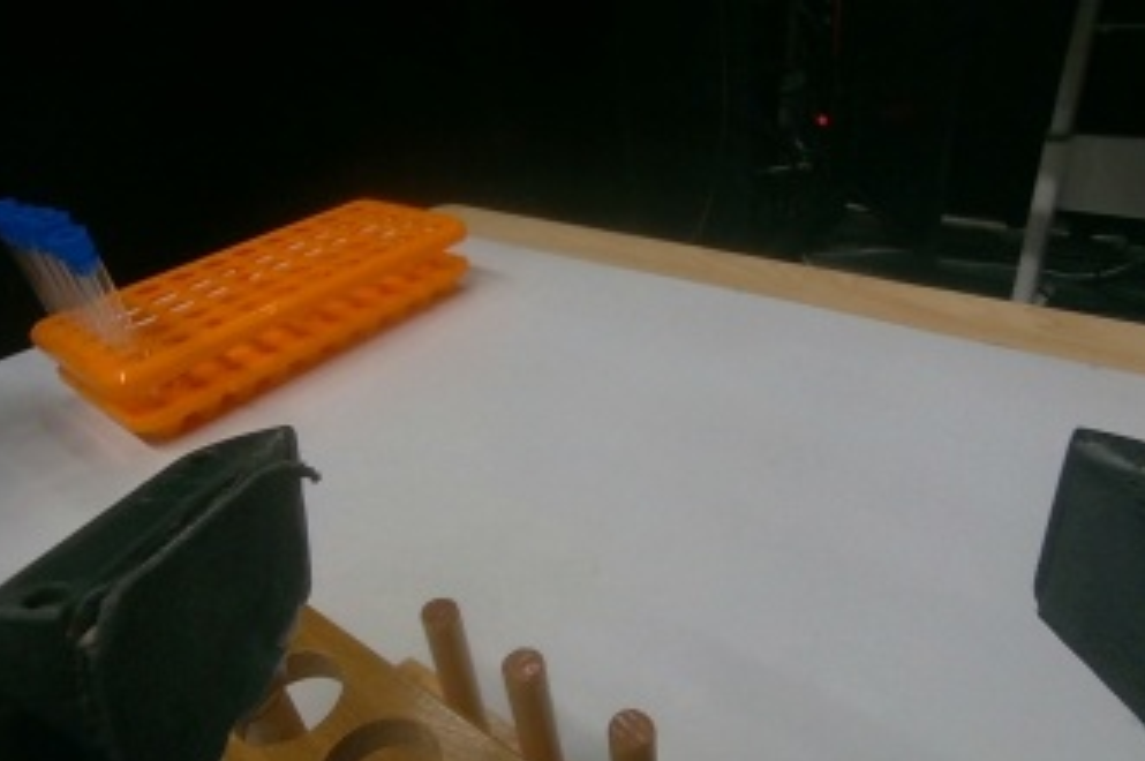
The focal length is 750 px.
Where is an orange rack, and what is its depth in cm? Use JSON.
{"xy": [257, 295], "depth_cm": 44.1}
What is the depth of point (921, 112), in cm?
161.1
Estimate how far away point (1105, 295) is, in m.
1.69
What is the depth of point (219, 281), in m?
0.47
